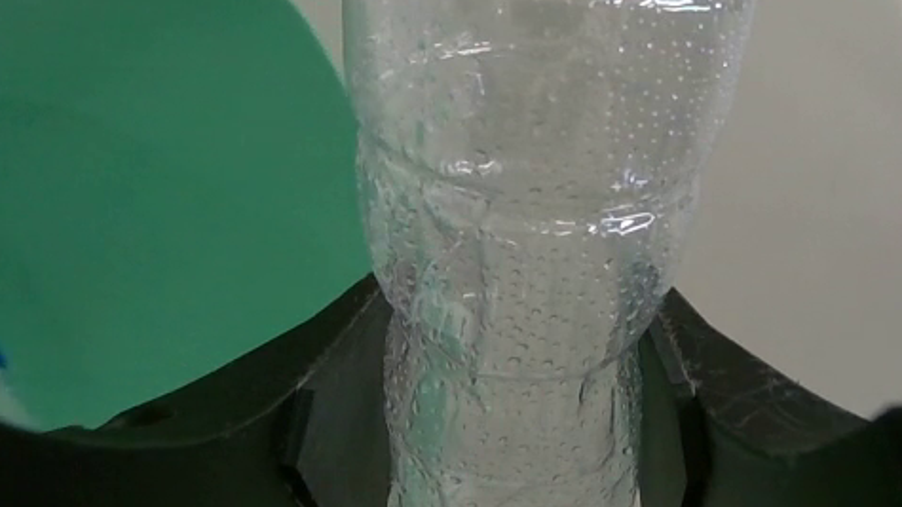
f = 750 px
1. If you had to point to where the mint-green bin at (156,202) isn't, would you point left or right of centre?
right
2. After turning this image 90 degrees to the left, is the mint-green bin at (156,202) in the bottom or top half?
bottom
